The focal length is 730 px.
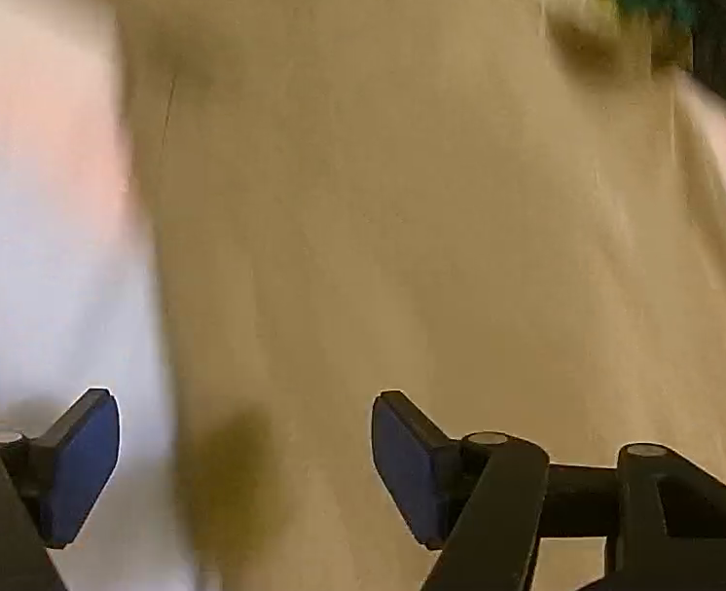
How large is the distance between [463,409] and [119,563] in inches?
5.23

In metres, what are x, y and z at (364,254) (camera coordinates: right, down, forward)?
(0.001, -0.015, 0.265)

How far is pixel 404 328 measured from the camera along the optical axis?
0.26 meters

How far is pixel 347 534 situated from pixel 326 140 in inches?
5.87

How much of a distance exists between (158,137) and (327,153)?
6.8 centimetres

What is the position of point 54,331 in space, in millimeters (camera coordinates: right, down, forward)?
(-86, 11, 193)

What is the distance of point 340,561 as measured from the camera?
20.8 centimetres

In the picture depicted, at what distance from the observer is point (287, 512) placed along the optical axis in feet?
0.68

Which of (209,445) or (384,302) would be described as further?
(384,302)

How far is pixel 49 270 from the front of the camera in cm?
19.9

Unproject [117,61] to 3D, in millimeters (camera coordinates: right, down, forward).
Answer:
(-89, -85, 246)

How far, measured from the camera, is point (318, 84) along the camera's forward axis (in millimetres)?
293

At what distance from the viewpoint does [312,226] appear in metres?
0.26

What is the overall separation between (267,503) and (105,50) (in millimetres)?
170

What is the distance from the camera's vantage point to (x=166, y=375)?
0.21m

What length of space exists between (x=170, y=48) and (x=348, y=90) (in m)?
0.08

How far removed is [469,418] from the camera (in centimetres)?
25.9

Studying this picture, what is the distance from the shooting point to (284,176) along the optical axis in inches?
10.28

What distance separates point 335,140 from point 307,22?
64 millimetres
